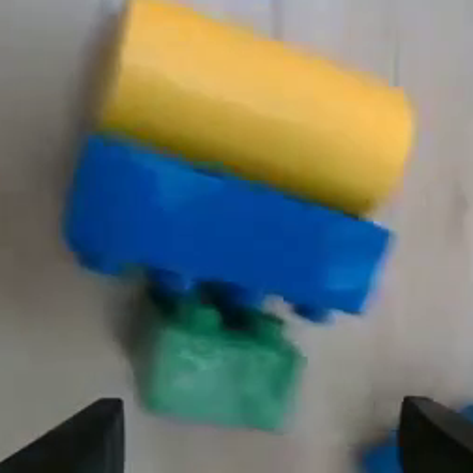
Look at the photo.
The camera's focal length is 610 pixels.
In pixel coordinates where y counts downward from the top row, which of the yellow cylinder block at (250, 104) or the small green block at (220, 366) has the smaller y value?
the yellow cylinder block
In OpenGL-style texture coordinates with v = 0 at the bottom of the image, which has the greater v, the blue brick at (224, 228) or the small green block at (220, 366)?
the blue brick
